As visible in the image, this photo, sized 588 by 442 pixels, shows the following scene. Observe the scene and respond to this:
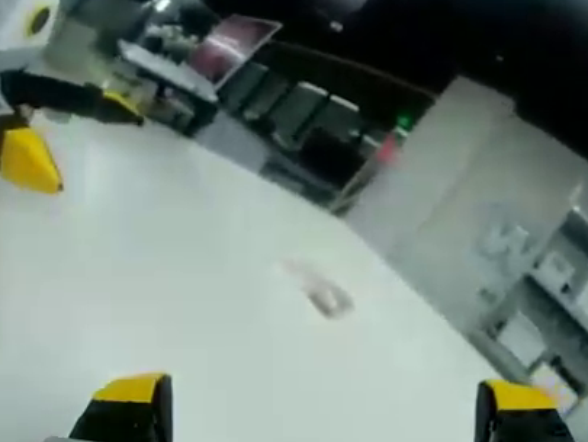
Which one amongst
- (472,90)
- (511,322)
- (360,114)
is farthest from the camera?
(360,114)

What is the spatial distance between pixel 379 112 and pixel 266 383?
147.01 inches

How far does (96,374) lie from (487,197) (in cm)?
295.5

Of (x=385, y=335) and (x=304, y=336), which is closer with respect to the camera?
(x=304, y=336)

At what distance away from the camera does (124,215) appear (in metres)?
0.295

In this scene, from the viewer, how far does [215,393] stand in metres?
0.184

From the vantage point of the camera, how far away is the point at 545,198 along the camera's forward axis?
207.2cm

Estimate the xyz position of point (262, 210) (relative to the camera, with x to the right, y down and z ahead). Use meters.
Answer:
(-0.068, -0.023, 0.652)

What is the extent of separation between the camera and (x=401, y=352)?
454mm

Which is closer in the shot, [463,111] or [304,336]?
[304,336]

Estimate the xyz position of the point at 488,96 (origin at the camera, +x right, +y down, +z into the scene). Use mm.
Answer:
(1886, -1275, 2429)

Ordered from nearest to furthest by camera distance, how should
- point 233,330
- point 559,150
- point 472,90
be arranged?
point 233,330, point 559,150, point 472,90

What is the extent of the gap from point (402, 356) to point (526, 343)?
6.561 feet

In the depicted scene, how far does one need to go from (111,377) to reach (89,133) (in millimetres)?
404

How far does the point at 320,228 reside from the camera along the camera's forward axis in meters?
0.869

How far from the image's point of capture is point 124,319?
18.7 centimetres

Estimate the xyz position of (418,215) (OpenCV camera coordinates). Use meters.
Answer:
(1.105, -0.055, 2.583)

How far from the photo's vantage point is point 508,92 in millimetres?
2330

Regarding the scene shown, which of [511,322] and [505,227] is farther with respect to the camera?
[505,227]

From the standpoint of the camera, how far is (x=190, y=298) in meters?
0.260

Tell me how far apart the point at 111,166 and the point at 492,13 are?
2.776 meters

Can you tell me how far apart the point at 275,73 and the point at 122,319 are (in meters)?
4.729

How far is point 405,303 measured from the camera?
77.6 cm
